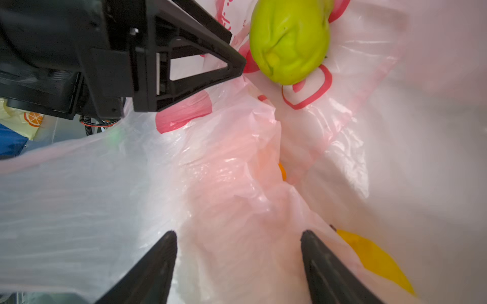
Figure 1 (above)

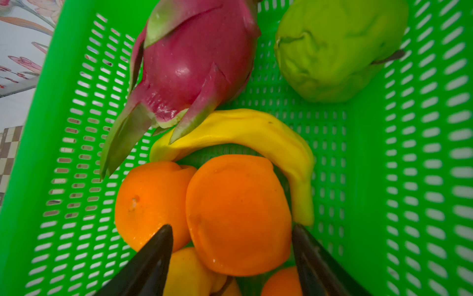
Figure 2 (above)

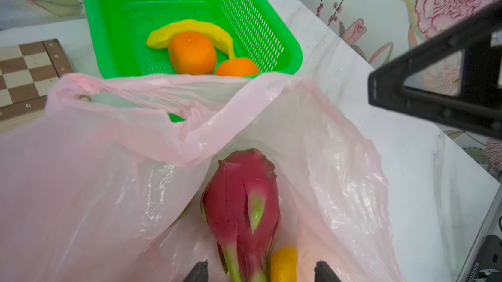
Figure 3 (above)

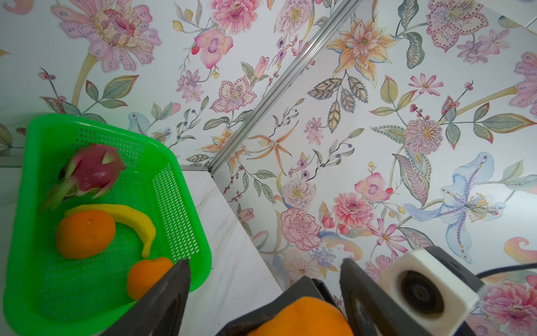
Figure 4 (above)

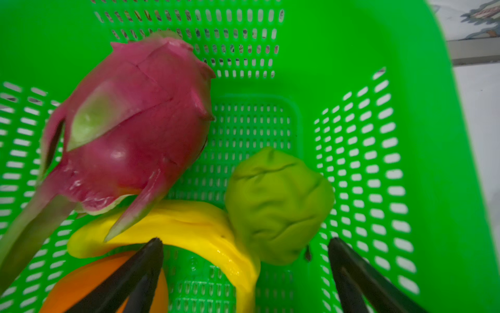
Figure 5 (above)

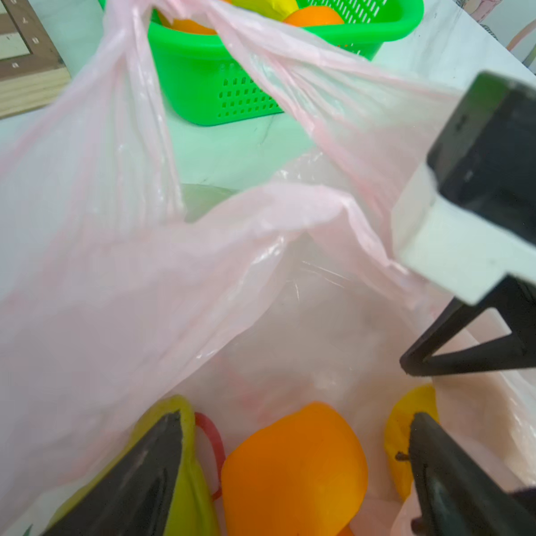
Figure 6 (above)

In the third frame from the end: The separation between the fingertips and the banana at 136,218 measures 41.5 cm.
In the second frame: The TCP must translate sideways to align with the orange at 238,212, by 0.6 cm to the right.
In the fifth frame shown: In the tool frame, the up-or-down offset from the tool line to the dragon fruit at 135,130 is 5.3 cm up.
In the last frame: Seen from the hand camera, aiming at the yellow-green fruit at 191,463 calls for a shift down.
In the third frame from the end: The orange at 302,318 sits 9.0 cm from the camera.
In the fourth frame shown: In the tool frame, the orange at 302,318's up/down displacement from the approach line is 1.5 cm down.
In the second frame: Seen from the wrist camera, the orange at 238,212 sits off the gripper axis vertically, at 0.6 cm up.
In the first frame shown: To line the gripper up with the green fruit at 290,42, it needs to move 4.3 cm to the right.
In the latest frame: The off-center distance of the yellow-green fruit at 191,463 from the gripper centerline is 5.2 cm to the left.
